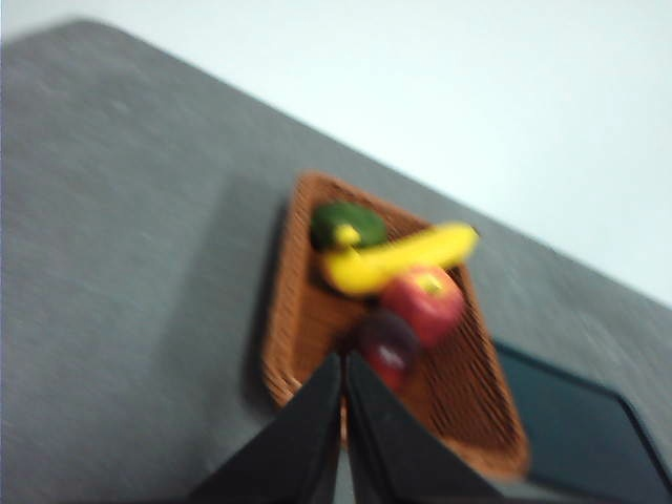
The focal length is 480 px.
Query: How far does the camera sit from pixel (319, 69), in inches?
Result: Somewhere near 27.1 inches.
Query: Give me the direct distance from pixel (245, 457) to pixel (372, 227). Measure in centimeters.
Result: About 39.3 centimeters, straight-line.
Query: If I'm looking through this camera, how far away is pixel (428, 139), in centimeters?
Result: Approximately 75.9 centimeters.
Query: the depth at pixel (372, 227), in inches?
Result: The camera is 18.2 inches from pixel (372, 227).
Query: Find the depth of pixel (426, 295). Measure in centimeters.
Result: Looks like 39.1 centimeters.
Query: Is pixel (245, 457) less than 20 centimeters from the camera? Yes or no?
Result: Yes
